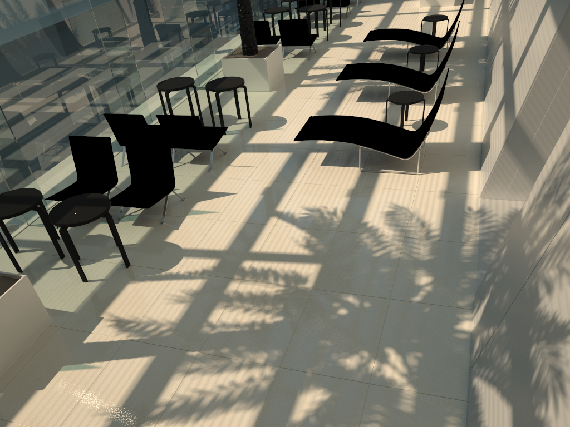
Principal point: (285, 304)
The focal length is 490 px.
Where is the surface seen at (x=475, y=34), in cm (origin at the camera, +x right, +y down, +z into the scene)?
(465, -657, 1184)

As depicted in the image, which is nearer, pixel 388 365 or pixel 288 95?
pixel 388 365

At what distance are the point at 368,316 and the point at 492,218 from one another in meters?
2.29

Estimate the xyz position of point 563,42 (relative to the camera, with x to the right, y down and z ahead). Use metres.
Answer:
(2.81, -2.64, 4.90)

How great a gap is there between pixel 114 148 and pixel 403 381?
21.9 feet

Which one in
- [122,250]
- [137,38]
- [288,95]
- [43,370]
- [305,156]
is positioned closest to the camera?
[43,370]

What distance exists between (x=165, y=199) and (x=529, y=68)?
15.5 feet

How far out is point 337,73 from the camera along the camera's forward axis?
34.8 ft

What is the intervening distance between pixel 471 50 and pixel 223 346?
9.94 metres

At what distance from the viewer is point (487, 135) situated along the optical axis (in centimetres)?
707

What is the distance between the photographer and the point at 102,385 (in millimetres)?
4464

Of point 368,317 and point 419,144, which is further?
point 419,144

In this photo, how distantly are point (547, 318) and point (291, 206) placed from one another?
13.8 feet

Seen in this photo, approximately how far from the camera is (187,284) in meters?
5.47

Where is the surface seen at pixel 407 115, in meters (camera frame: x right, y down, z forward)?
(2.08, -3.20, 8.24)

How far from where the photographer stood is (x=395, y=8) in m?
14.8

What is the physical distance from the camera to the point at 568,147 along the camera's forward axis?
135 inches

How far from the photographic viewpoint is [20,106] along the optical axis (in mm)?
6462

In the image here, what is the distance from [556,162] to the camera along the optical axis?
357 cm

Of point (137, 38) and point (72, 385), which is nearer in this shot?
point (72, 385)

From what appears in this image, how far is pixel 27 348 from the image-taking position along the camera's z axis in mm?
4925

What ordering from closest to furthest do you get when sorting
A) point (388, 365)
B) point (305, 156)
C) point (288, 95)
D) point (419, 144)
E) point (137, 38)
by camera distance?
1. point (388, 365)
2. point (419, 144)
3. point (305, 156)
4. point (137, 38)
5. point (288, 95)

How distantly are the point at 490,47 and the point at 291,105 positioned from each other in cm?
466
